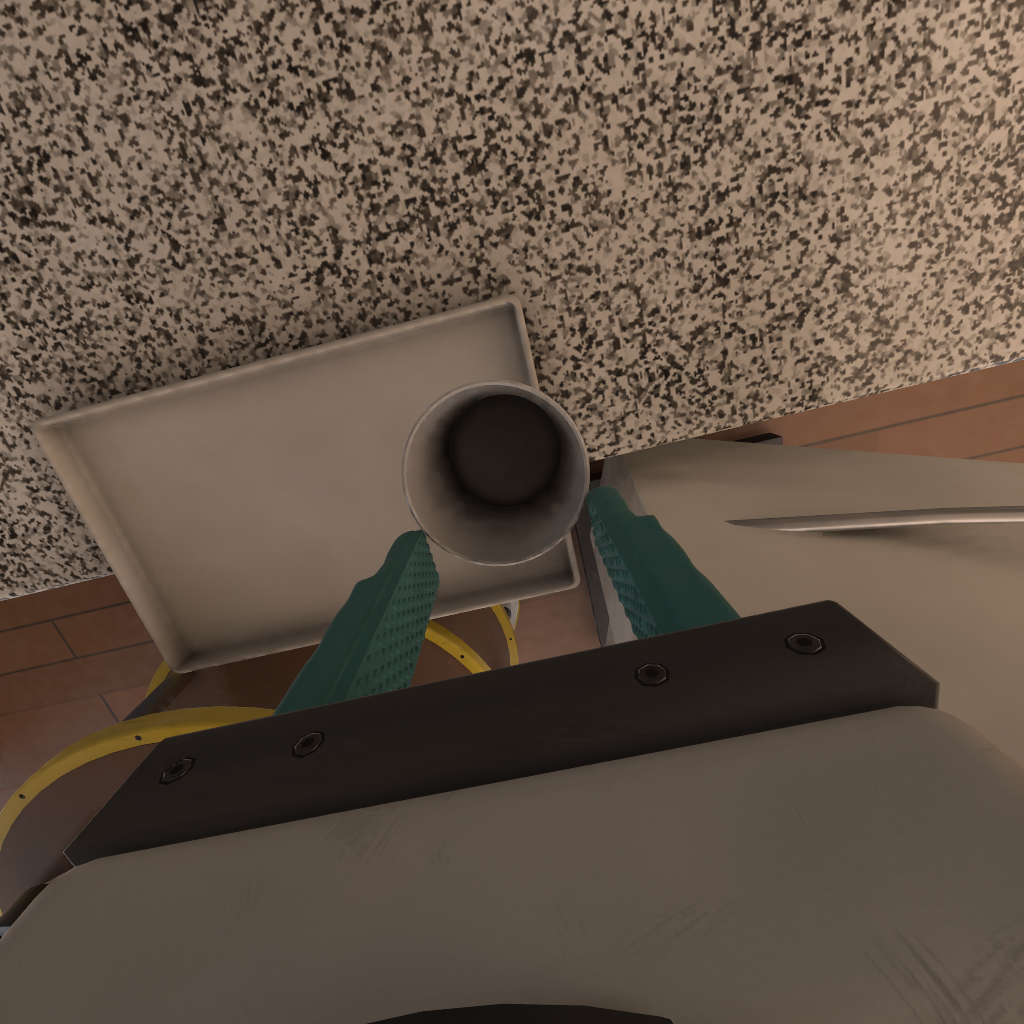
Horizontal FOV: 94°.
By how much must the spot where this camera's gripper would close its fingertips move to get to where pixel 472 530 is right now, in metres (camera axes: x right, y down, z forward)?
(-0.017, -0.002, 0.028)

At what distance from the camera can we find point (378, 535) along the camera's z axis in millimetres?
484

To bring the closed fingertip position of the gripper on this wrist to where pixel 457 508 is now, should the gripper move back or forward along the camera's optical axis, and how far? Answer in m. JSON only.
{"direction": "forward", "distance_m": 0.042}

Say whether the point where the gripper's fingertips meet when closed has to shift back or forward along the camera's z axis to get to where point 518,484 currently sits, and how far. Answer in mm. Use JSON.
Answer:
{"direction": "forward", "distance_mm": 73}

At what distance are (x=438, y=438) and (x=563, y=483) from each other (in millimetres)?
63

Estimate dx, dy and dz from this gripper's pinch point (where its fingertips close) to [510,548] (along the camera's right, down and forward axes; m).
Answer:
(0.000, 0.005, 0.011)

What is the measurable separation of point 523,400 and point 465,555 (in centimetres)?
10.1

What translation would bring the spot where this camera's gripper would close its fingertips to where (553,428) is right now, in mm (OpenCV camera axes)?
(23, -54, 65)

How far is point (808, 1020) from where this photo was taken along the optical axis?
3.2 centimetres

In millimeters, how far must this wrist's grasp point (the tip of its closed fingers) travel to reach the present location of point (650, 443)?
317

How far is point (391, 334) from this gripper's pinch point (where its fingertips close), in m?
0.294

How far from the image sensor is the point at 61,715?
5.017 ft

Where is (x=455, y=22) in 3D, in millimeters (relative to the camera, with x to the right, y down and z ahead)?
(-42, -366, 354)

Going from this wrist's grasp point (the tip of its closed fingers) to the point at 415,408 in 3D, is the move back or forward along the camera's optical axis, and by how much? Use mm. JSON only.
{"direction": "forward", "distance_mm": 256}

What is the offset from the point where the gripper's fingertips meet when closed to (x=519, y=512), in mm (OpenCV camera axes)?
(4, -10, 61)

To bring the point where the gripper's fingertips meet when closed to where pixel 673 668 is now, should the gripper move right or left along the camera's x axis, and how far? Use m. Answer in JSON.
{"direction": "right", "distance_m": 0.023}

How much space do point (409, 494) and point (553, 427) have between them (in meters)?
0.102

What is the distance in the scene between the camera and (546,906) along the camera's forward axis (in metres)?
0.041

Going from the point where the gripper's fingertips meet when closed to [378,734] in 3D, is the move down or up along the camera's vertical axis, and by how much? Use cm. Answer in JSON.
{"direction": "down", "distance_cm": 2.2}

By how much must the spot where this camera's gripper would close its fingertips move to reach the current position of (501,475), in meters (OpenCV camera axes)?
(-0.005, -0.030, 0.072)
